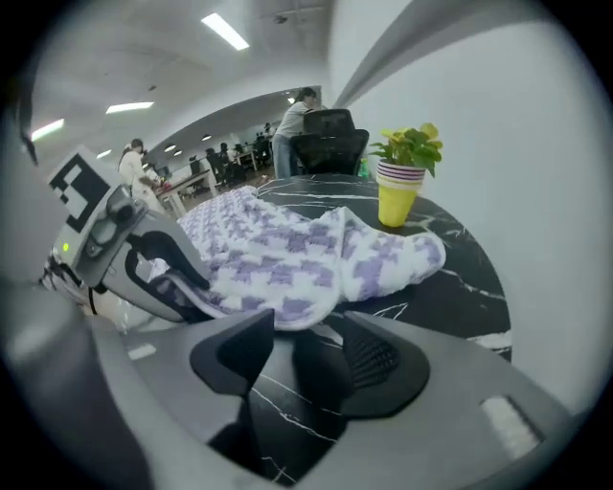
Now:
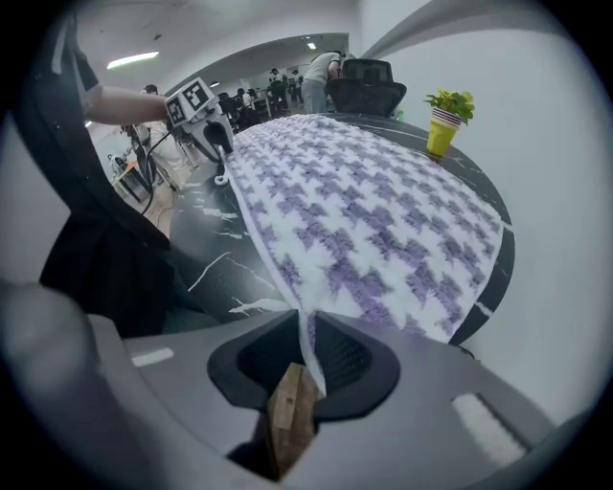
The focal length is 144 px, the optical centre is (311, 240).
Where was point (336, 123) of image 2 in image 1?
[263, 205]
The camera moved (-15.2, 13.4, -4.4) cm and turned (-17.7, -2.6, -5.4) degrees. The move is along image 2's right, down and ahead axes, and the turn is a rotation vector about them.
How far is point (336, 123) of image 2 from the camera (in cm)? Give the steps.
In image 1: (263, 205)
Lens distortion: too large to triangulate
Depth by eye ≈ 32.0 cm
